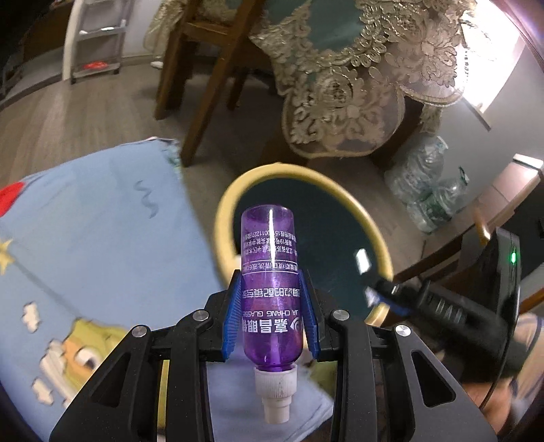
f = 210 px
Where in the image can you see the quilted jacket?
not in the image
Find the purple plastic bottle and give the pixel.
(270,272)
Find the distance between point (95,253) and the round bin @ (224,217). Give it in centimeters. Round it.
approx. 14 centimetres
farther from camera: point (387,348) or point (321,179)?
point (321,179)
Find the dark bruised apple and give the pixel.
not in frame
